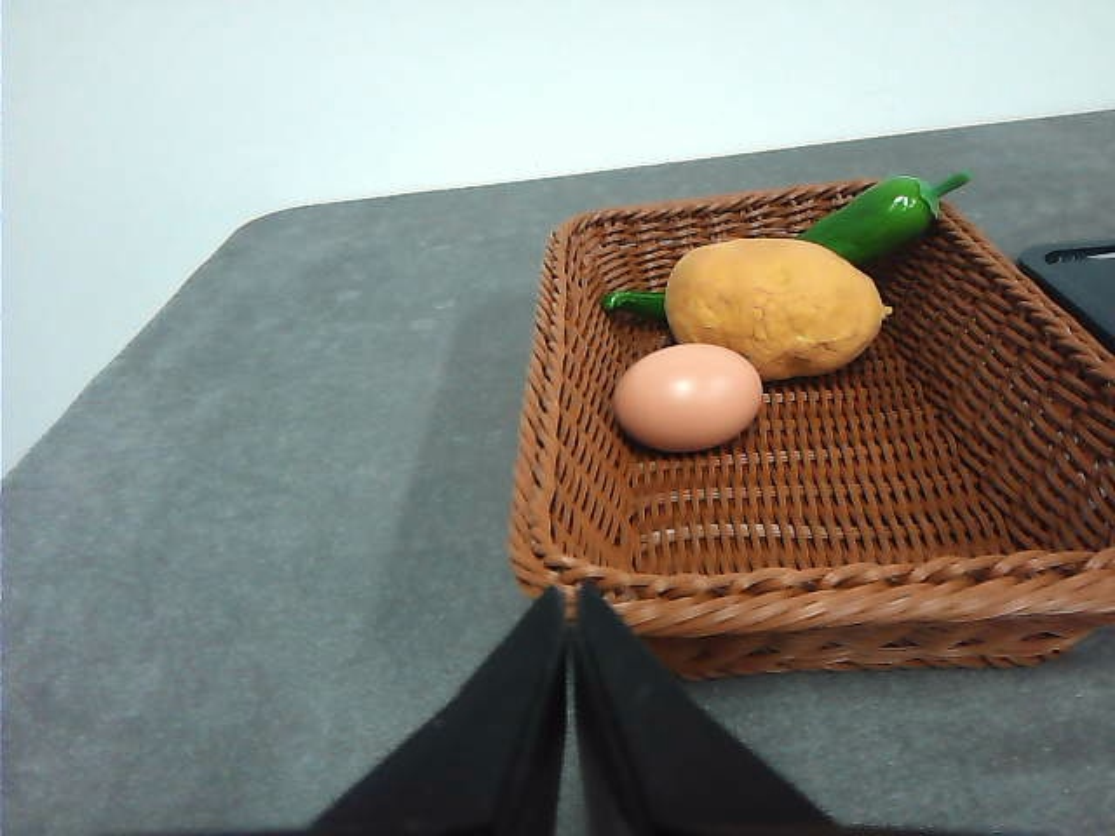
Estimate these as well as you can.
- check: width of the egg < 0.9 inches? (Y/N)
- N
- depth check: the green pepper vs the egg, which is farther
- It's the green pepper.
